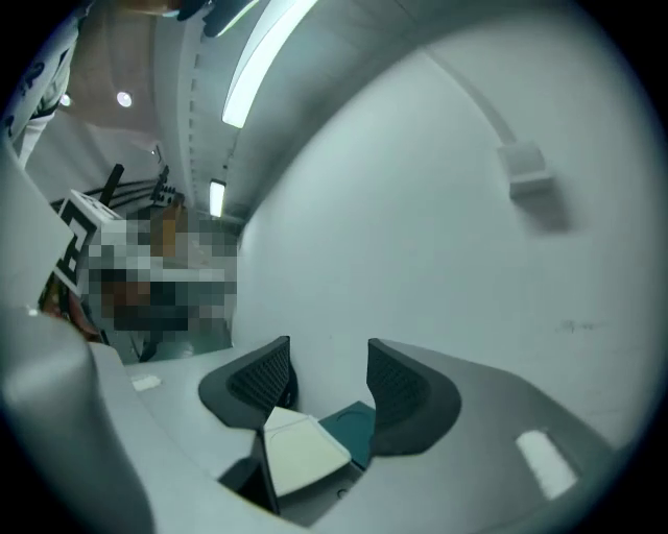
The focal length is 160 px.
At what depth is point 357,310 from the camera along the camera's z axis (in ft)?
1.390

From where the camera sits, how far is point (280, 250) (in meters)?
0.971

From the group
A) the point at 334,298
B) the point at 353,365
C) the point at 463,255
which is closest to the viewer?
the point at 463,255

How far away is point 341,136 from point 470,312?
2.750ft

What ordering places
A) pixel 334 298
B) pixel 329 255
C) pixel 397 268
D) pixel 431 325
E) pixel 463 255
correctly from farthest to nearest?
1. pixel 329 255
2. pixel 334 298
3. pixel 397 268
4. pixel 431 325
5. pixel 463 255

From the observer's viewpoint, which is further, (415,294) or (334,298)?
(334,298)

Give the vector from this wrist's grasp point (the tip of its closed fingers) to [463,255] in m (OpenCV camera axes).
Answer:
(0.252, -0.068, 0.136)

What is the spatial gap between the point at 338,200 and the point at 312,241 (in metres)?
0.205

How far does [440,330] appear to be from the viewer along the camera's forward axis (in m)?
0.253

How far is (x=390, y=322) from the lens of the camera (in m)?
0.340

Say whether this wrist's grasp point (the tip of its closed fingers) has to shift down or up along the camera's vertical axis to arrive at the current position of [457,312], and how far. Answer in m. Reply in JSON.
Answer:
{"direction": "down", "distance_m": 0.037}

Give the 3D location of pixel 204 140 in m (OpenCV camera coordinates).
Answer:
(-1.415, -1.364, 1.189)

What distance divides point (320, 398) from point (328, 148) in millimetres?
1116

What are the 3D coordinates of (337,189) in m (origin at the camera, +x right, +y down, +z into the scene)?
(0.024, -0.293, 0.592)

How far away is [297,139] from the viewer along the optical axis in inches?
48.16

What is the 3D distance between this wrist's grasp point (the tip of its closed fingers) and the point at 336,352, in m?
0.412

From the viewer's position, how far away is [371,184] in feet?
1.493

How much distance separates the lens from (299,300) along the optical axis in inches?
26.72

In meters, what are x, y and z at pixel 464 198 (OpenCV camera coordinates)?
(0.265, -0.128, 0.246)

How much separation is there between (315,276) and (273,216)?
880mm

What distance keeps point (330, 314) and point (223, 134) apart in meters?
1.996

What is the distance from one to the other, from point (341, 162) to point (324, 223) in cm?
28.0

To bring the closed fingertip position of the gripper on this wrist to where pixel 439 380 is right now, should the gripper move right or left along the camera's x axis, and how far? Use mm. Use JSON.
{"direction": "right", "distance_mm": 47}

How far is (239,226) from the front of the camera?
3309mm

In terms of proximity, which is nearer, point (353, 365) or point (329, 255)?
point (353, 365)

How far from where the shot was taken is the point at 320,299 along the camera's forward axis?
1.840 feet
